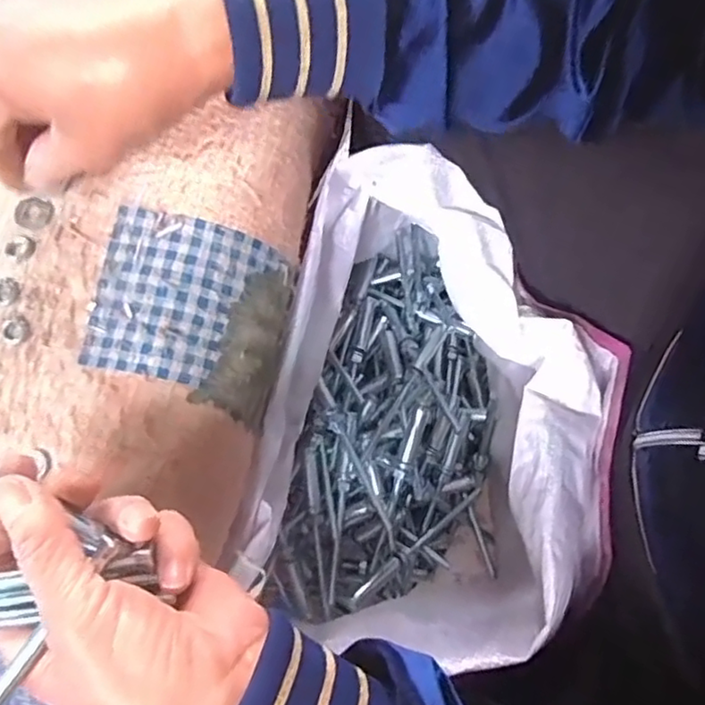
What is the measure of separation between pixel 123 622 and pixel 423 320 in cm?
37.6

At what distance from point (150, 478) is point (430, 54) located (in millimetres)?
219

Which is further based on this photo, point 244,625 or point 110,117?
point 110,117

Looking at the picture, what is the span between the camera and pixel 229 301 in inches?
12.60

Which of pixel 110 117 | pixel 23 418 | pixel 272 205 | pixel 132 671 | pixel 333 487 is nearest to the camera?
pixel 132 671

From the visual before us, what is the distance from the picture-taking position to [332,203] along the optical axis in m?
0.393

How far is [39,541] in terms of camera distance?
218 millimetres

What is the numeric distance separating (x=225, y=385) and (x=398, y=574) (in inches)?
8.94

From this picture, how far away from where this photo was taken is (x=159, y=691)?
7.99 inches

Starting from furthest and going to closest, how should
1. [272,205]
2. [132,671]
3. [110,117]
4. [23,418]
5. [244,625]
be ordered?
[272,205]
[23,418]
[110,117]
[244,625]
[132,671]

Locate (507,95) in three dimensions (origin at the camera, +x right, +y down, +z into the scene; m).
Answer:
(0.072, -0.118, 0.290)

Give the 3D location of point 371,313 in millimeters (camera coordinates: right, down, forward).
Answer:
(16, -34, 540)

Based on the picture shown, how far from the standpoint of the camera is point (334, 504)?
477mm

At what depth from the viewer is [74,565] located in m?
0.218

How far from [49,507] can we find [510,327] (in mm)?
285

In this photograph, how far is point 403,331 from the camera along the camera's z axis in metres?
0.530

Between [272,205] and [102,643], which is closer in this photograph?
[102,643]

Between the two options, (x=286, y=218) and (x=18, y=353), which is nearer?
(x=18, y=353)

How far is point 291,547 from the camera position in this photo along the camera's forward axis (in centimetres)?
47.3

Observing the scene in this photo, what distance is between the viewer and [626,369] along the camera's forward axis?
0.392 meters

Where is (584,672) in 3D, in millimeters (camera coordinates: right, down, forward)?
(128, 176, 338)

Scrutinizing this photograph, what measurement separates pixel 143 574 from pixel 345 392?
0.906 ft

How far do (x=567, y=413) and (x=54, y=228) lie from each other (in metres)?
0.309
